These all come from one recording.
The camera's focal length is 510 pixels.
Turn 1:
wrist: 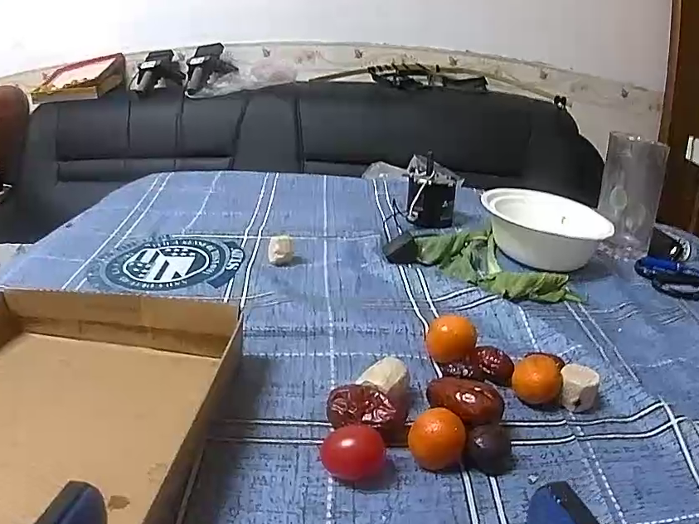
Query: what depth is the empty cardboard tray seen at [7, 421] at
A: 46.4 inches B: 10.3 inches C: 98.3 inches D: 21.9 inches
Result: B
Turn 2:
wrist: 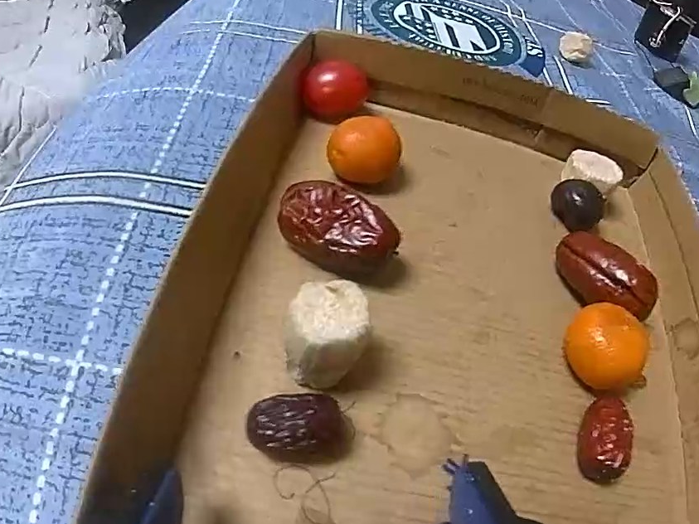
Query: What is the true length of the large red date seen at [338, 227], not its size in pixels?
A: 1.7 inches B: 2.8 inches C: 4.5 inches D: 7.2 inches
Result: A
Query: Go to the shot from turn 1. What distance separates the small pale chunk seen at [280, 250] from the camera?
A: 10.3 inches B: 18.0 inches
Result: B
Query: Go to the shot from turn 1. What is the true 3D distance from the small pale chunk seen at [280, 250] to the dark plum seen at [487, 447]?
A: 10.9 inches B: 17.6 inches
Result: A
